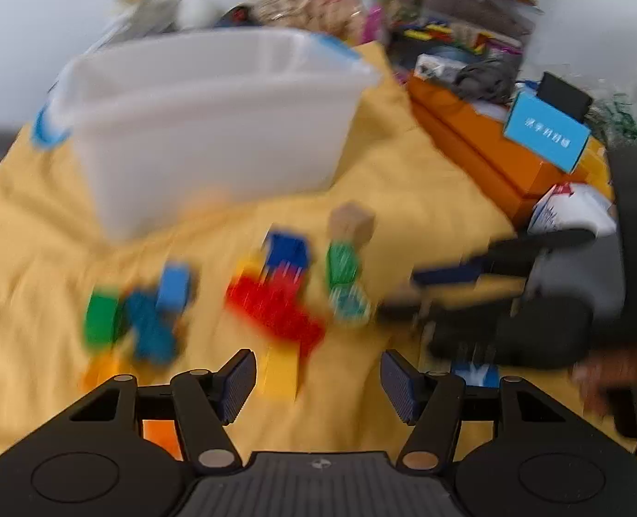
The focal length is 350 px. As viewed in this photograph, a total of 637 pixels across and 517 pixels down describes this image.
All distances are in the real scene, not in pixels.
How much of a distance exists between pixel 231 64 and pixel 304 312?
0.942 ft

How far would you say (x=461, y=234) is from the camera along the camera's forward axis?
1.061 ft

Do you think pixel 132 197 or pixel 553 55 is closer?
pixel 132 197

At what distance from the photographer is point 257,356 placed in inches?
8.24

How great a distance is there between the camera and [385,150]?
16.33 inches

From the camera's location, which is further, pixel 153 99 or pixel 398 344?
pixel 398 344

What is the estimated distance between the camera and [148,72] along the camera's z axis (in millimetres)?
284

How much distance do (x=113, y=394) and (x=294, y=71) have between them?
377 millimetres

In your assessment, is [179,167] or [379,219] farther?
[379,219]

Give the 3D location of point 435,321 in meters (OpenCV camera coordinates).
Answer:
(0.059, 0.031, 0.165)

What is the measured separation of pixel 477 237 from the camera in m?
0.32

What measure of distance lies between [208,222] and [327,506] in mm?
251

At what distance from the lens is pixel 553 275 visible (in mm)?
148

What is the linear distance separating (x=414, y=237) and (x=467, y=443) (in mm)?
187

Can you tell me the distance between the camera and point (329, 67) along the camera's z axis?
307 millimetres

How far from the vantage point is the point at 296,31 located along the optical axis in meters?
0.33

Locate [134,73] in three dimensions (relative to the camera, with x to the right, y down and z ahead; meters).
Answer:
(-0.184, -0.191, 0.276)
